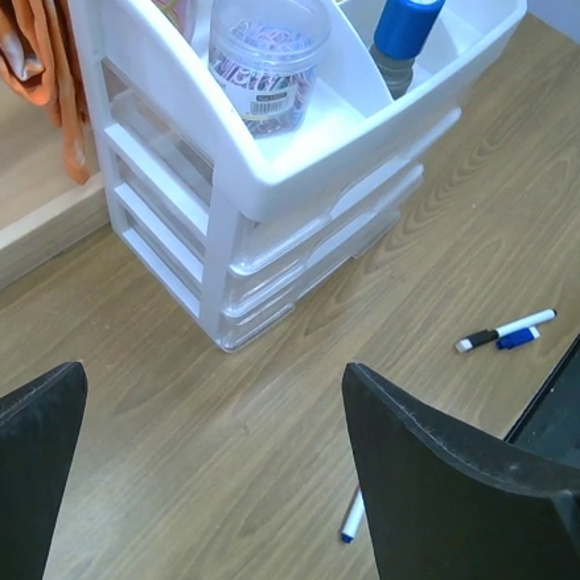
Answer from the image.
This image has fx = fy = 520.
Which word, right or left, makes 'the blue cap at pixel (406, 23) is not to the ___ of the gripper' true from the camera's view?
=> left
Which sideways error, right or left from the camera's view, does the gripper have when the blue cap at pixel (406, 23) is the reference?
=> left
